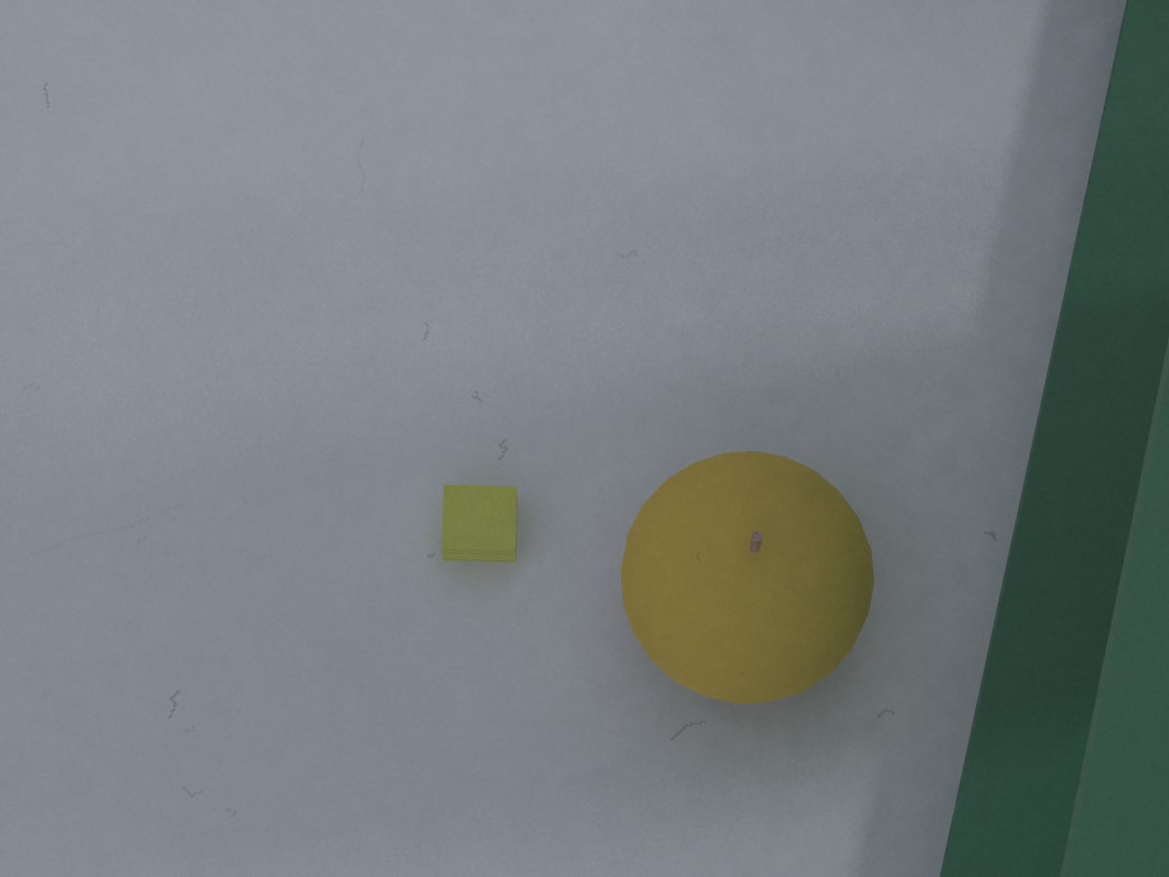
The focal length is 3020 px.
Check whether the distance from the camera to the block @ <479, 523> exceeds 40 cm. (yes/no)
yes

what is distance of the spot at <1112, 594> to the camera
76.0 cm

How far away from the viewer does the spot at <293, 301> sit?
78.9 cm

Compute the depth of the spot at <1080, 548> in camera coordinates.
76.3 cm

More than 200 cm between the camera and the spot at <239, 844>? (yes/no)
no

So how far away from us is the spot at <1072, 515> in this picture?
76.6 cm

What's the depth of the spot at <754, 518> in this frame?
71.5 cm

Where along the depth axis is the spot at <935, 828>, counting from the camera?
75.1 cm

